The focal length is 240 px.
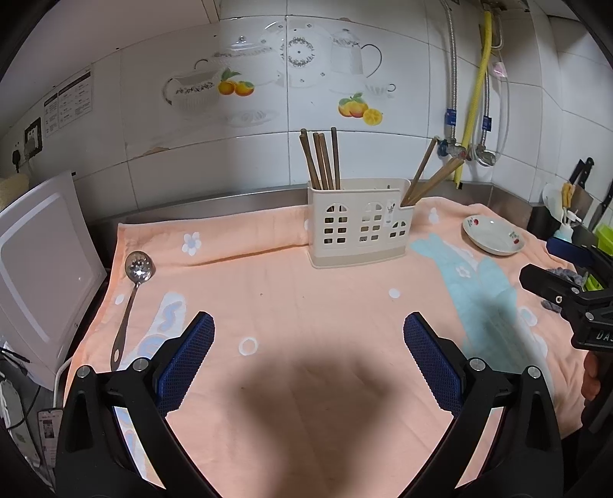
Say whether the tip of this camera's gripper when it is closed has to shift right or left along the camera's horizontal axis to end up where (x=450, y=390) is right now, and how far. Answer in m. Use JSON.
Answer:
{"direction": "right", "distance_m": 0.050}

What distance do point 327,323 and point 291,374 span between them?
0.090 meters

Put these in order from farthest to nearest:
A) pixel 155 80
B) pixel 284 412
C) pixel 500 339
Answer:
pixel 155 80 > pixel 500 339 > pixel 284 412

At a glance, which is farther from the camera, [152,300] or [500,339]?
[152,300]

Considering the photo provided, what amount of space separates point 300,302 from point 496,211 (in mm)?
684

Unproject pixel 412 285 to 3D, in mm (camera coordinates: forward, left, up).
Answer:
(371, -176, -64)

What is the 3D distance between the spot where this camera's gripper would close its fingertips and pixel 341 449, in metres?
0.164

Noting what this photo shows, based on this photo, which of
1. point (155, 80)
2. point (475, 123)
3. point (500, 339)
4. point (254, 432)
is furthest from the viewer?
point (475, 123)

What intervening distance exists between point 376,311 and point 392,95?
430 mm

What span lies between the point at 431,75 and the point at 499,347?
567mm

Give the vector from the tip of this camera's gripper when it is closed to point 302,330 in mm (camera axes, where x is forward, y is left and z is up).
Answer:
(168, 9, -74)

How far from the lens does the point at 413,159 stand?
0.492 metres

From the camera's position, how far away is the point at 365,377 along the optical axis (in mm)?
234

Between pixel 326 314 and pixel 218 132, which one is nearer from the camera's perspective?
pixel 326 314

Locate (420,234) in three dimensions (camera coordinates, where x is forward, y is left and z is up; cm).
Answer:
(52.1, -26.6, 3.1)

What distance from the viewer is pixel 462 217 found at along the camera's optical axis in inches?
21.33

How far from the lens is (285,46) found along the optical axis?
312mm

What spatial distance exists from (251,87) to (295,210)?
0.253 metres

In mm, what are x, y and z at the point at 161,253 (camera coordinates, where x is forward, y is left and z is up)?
(404, 292, -11)

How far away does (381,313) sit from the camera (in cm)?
32.1

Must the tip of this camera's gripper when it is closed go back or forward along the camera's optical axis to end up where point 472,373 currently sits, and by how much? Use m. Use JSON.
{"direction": "back", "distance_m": 0.072}

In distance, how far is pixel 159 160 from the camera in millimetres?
364

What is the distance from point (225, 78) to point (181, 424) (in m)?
0.512

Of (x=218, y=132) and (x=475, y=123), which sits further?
(x=475, y=123)

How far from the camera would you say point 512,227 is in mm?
472

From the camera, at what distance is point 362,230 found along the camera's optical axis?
1.275 ft

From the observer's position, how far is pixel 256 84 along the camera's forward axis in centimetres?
34.3
